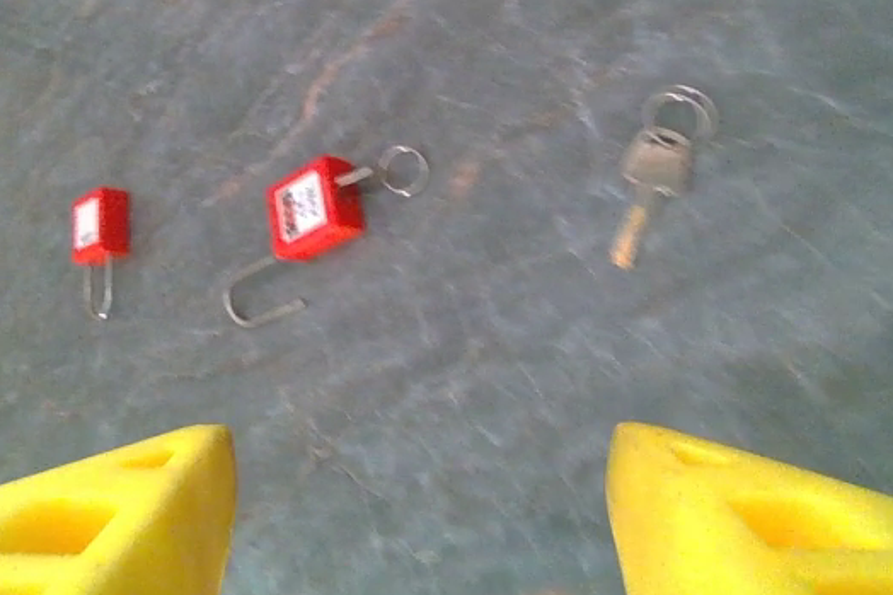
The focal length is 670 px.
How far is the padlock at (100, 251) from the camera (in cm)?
46.7
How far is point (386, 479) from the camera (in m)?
0.295
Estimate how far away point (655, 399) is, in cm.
23.4
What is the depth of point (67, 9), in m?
0.571
